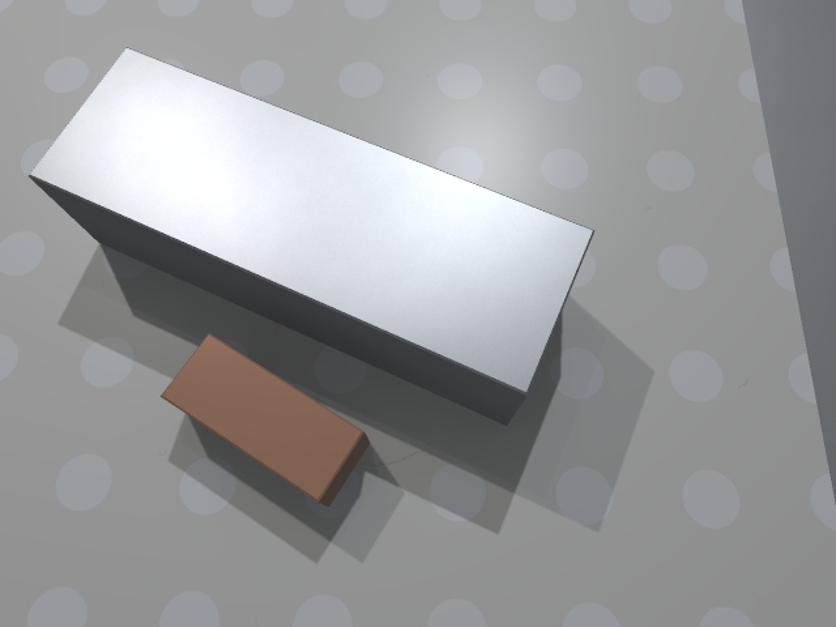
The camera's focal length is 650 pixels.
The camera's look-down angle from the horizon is 70°.
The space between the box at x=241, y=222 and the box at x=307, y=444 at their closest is 0.8 inches.
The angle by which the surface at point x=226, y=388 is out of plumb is 90°.
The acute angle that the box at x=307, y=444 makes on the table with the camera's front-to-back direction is 57°.
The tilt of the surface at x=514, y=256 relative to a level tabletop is 0°.
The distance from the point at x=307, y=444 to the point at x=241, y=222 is 3.4 inches.
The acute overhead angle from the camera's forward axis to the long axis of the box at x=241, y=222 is 64°.
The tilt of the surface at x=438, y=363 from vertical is 1°.
